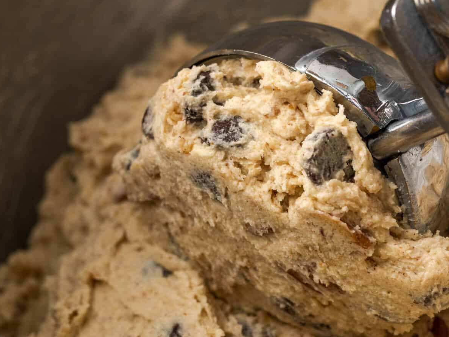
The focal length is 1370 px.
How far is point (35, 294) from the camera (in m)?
0.274
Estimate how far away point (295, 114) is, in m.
0.223
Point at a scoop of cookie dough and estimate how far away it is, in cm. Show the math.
Position in the image: (283, 202)
Edge pixels: (152, 100), (435, 313)
Size in the image = √((435 − 152)² + (313 − 100)²) = 354 px
Real size ≈ 5.8 cm
Distance = focal length × real size ÷ size in the image = 1370 × 5.8 ÷ 354 = 22.4 cm
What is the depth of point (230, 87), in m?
0.231
